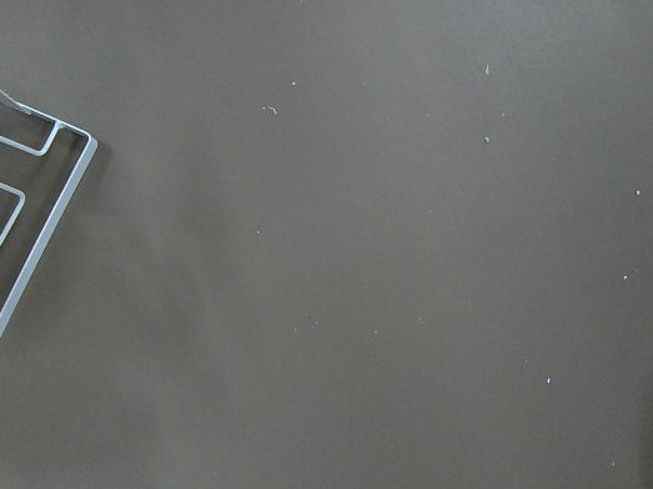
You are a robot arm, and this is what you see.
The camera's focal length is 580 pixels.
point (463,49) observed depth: 0.436m
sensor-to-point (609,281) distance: 0.419m
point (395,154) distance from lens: 0.421m
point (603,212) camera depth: 0.425m
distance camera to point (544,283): 0.416m
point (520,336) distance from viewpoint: 0.409m
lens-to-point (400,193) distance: 0.418m
